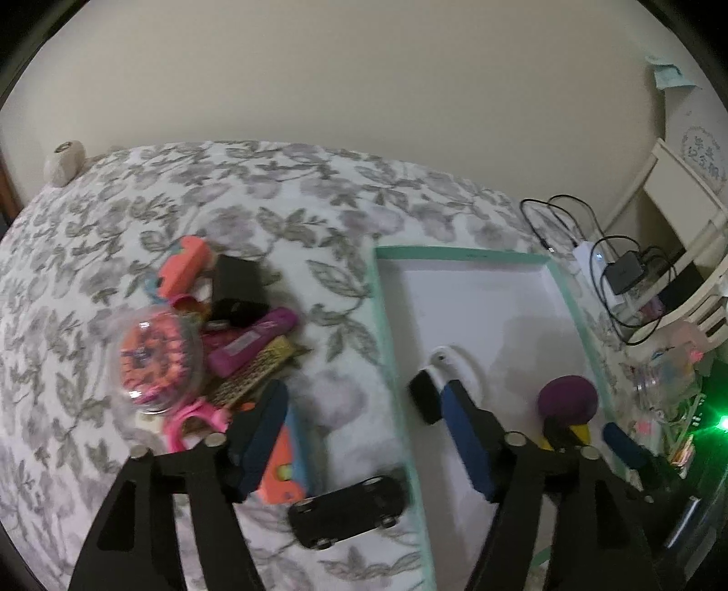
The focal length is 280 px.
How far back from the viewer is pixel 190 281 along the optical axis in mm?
220

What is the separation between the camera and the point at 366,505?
0.142 m

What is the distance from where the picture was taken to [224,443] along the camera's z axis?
0.071m

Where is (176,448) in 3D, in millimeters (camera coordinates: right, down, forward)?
(-118, 86, 133)

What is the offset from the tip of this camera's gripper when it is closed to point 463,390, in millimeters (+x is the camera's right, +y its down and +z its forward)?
(40, -4, -27)

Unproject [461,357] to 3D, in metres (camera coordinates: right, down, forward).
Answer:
(0.083, 0.038, 0.224)

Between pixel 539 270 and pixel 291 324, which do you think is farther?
pixel 539 270

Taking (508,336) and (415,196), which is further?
(415,196)

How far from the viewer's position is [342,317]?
0.234 m

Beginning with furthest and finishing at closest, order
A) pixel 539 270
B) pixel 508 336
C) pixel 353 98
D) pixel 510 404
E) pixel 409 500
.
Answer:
pixel 353 98 > pixel 539 270 > pixel 508 336 > pixel 510 404 > pixel 409 500

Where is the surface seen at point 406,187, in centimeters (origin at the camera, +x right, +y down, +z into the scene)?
(5.9, -17.0, 34.9)

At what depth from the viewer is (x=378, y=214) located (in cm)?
30.6

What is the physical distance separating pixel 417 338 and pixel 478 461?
0.519 ft

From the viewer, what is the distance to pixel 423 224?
309mm

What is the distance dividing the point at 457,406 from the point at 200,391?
14.8 centimetres

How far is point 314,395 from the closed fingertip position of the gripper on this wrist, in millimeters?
79

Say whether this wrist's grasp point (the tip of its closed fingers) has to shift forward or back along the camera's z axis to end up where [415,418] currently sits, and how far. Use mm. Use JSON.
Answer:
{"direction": "forward", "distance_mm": 66}

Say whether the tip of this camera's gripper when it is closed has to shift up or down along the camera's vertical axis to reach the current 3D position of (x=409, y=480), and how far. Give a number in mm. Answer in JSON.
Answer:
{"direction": "down", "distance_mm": 75}

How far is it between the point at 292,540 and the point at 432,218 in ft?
1.143

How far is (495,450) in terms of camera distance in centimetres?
7.3

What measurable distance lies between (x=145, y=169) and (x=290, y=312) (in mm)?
399

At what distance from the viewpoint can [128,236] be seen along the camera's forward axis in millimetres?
241

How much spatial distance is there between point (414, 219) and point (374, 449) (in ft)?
0.818

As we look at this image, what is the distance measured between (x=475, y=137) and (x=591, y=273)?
28.2cm

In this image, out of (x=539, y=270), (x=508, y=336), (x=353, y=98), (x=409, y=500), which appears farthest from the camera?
(x=353, y=98)

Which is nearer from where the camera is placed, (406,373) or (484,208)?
(406,373)

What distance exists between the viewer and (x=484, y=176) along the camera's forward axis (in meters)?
0.414
